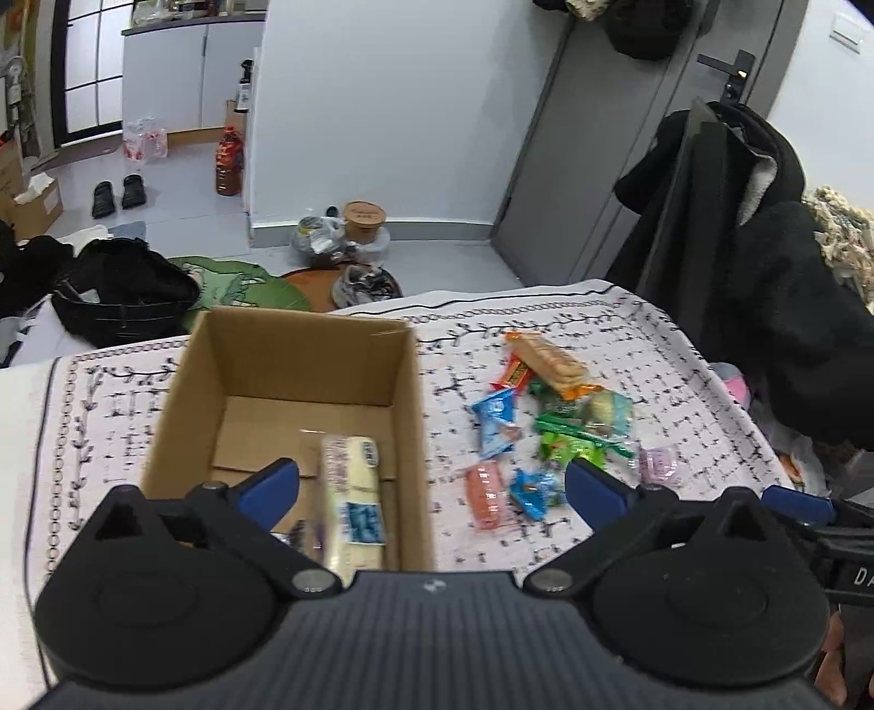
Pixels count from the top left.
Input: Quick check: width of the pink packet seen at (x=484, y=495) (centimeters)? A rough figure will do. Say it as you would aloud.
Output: three centimetres
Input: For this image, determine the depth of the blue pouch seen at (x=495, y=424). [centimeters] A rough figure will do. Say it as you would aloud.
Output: thirty-three centimetres
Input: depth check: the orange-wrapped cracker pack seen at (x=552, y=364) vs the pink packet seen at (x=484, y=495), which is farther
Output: the orange-wrapped cracker pack
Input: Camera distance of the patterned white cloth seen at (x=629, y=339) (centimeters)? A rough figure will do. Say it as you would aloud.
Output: forty-eight centimetres
